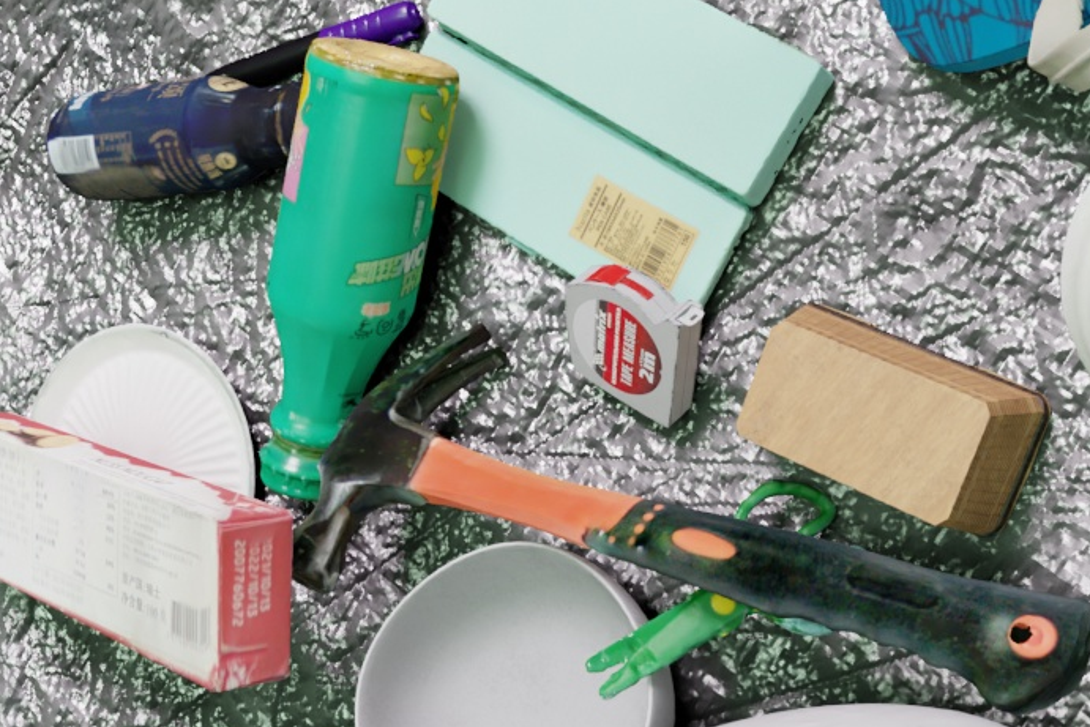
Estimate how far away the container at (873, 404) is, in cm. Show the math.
Opposite edges: (758, 362), (1028, 471)
True size parallel to the image plane ≈ 11.4 cm
Size in the image = √((1028 - 758)² + (471 - 362)²) = 291 px
Focal length ≈ 1450 px
Distance = focal length × true size / size in the image = 1450 × 11.4 / 291 = 56.8 cm
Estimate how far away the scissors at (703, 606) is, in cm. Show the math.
Opposite edges: (813, 486), (604, 699)
True size parallel to the image plane ≈ 12.0 cm
Size in the image = √((813 - 604)² + (699 - 486)²) = 298 px
Distance = focal length × true size / size in the image = 1450 × 12.0 / 298 = 58.4 cm
